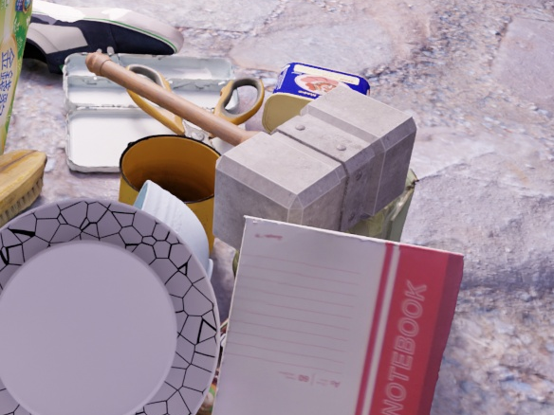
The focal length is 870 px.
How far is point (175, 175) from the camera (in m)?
0.776
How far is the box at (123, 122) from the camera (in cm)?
98.8
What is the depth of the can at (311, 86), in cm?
102.2
